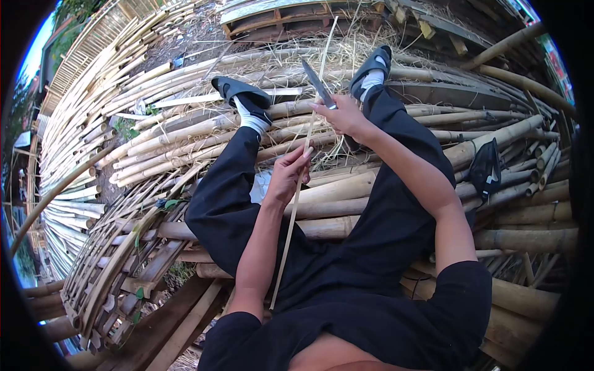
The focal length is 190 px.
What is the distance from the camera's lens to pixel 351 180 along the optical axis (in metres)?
0.52

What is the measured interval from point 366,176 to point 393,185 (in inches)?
5.04

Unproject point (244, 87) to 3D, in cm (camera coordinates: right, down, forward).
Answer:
(-18.2, -34.0, 63.9)

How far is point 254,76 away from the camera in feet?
2.68

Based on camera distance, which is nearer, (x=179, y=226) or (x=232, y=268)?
(x=232, y=268)

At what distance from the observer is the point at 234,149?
0.55 m

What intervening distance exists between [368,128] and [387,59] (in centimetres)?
49.7

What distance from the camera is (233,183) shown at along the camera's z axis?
472mm

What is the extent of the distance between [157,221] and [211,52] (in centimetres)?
135.1

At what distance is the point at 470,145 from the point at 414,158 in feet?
1.59

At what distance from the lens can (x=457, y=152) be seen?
1.543 ft

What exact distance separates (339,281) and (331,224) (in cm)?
14.9

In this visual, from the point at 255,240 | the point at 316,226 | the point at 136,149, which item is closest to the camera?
the point at 255,240

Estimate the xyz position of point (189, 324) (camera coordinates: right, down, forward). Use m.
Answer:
(-0.326, 0.460, 0.391)

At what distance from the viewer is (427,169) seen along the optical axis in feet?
0.92

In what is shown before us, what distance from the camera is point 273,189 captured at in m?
0.38

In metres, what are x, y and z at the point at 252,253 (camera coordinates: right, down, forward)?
(-0.088, 0.162, 0.377)

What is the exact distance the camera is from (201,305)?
49.0cm

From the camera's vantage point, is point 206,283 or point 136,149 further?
point 136,149

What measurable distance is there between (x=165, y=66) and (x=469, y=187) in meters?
1.98

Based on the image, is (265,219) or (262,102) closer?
(265,219)

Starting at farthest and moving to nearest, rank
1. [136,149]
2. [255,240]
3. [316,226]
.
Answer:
1. [136,149]
2. [316,226]
3. [255,240]

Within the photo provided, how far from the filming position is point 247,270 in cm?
36.6
